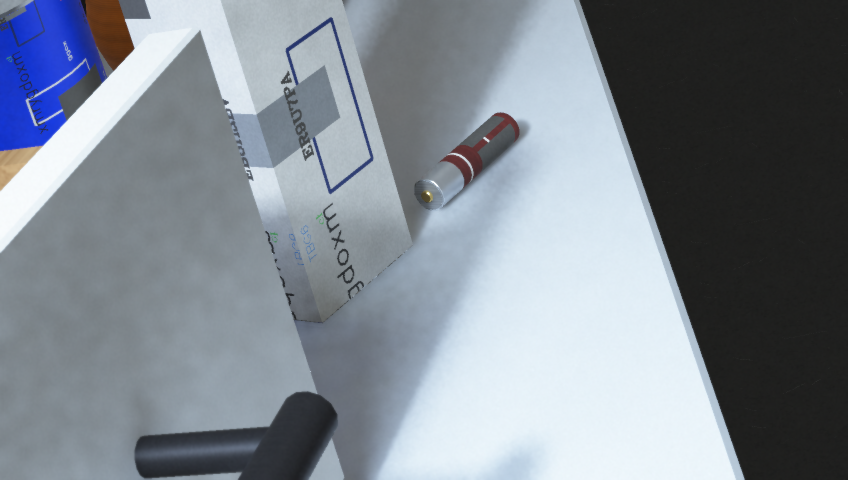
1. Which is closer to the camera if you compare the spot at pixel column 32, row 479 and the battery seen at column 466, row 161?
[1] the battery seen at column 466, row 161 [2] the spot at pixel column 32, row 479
2
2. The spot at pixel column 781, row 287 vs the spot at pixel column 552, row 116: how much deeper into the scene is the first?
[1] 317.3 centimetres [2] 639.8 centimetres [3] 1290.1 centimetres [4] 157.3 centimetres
4
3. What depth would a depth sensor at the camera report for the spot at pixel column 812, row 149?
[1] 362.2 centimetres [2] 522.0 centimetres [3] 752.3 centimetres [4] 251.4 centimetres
4
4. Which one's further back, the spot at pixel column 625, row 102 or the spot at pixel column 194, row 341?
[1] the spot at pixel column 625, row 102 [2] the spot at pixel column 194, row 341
1
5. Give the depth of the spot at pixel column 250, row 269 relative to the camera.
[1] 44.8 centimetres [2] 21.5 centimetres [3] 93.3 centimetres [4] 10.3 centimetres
1
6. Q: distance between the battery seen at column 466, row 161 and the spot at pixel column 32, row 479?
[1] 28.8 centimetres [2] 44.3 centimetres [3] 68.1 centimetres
1
